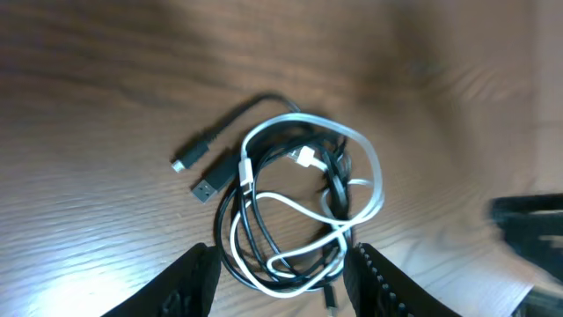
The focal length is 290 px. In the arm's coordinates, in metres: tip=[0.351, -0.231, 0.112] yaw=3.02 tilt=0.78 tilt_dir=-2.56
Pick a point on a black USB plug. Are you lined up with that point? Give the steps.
Black USB plug: at (220, 175)
Where the gripper would land if lowered vertically: (173, 210)
Offset right in the picture ≈ 0.030 m
Offset up in the picture ≈ 0.023 m
Picture right, in the arm's axes = (cos(yaw), sin(yaw)) = (cos(3.02), sin(3.02)) = (-0.993, 0.121)
Picture up, in the arm's axes = (-sin(yaw), cos(yaw)) = (-0.121, -0.993)
Move = offset right × picture right + offset up × picture up = 0.030 × (-0.993, 0.121) + 0.023 × (-0.121, -0.993) = (-0.033, -0.019) m
Goal = tip + move = (0.351, -0.231) + (-0.033, -0.019) = (0.318, -0.250) m
Length of the move = √((-0.033)² + (-0.019)²) = 0.038 m
Lined up (within 0.02 m)? 0.038 ≥ 0.02, so no
